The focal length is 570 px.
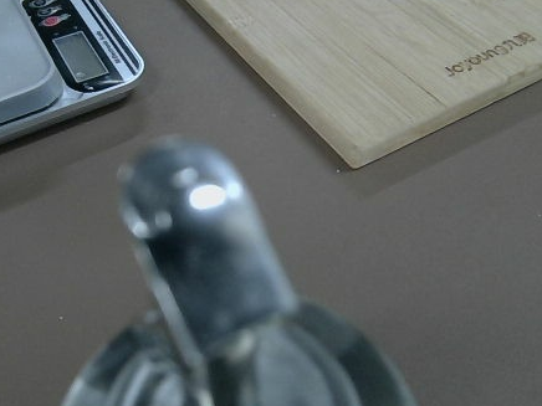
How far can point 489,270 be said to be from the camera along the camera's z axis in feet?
0.943

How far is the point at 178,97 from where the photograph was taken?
37.3 centimetres

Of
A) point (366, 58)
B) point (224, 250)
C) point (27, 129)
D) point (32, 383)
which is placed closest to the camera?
point (224, 250)

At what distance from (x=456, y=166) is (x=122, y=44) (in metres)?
0.225

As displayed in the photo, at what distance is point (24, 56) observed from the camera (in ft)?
1.123

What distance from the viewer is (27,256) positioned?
29.3cm

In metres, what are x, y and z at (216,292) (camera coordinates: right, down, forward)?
(-0.017, 0.028, 0.180)

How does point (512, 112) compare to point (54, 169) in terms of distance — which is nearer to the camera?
point (54, 169)

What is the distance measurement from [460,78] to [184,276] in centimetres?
24.3

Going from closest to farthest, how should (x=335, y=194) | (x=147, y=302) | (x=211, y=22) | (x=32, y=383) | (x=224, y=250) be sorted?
1. (x=224, y=250)
2. (x=32, y=383)
3. (x=147, y=302)
4. (x=335, y=194)
5. (x=211, y=22)

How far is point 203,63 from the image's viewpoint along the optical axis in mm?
395

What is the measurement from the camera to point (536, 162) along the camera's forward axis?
0.332 m

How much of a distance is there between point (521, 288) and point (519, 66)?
5.91 inches

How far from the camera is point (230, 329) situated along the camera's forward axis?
0.174m

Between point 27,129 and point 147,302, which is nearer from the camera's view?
point 147,302

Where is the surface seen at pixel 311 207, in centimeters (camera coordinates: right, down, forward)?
(2.2, 0.3, 31.2)

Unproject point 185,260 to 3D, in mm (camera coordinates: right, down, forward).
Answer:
(-28, 19, 185)

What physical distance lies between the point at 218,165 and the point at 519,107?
0.616ft

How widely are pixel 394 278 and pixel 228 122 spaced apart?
143mm

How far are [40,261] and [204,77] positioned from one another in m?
0.166

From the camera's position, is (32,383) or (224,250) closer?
(224,250)

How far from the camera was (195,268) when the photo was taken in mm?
183

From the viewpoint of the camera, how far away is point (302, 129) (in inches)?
13.84
